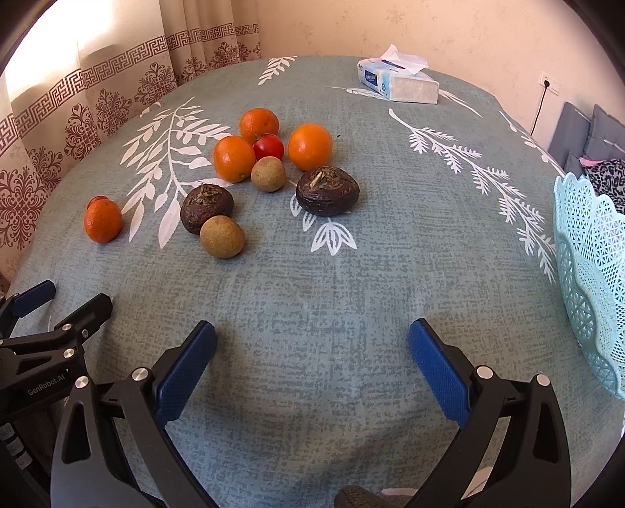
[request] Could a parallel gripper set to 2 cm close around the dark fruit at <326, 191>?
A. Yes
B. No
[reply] B
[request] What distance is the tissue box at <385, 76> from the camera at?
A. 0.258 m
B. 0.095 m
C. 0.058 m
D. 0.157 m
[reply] A
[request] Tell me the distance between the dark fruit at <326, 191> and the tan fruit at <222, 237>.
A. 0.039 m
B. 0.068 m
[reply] B
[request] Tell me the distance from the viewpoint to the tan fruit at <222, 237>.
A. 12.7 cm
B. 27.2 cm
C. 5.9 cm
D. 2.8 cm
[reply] A
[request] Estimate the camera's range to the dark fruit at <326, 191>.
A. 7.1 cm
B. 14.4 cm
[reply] B
